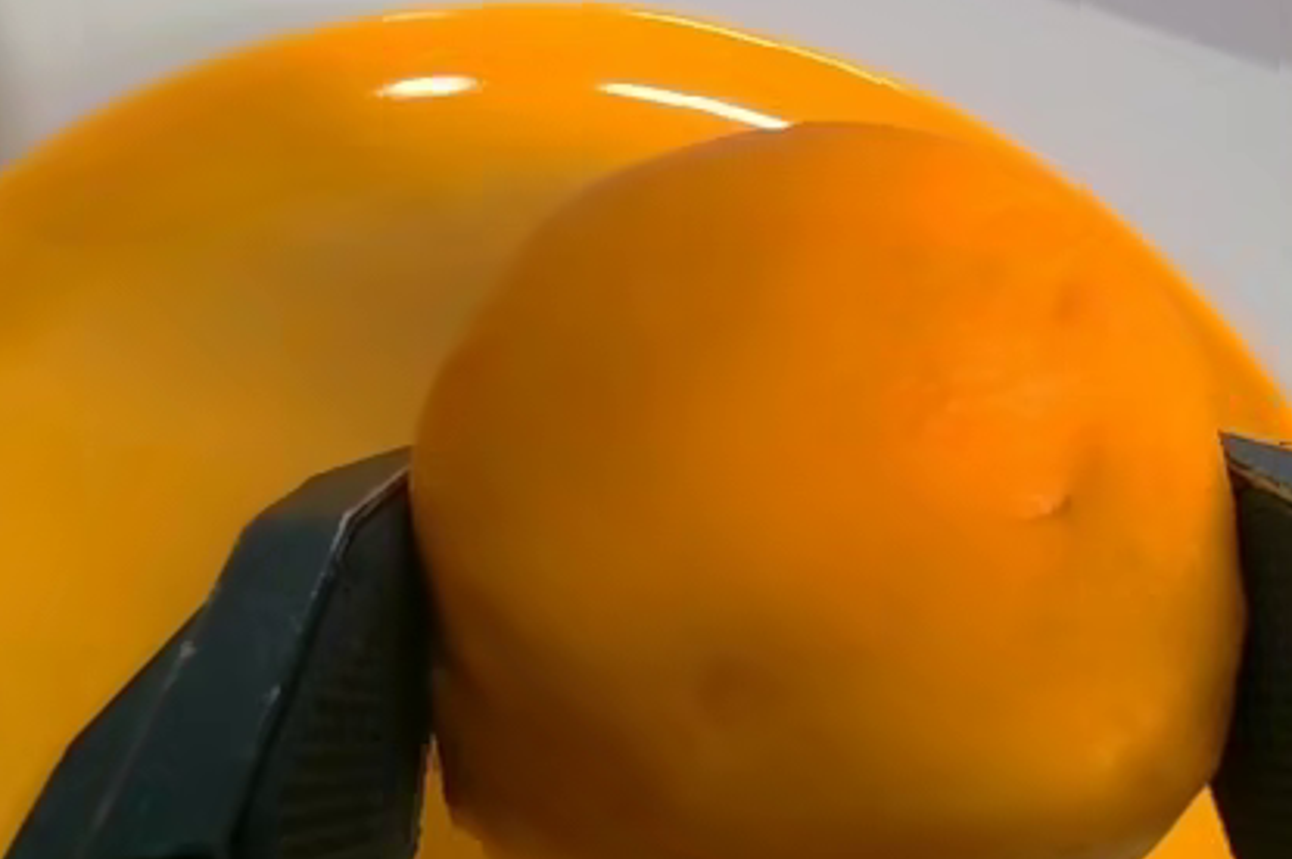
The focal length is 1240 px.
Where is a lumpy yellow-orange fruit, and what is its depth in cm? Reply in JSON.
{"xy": [823, 480], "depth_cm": 7.1}
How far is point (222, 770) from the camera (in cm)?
6.0
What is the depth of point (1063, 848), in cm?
7.2
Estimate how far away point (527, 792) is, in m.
0.080
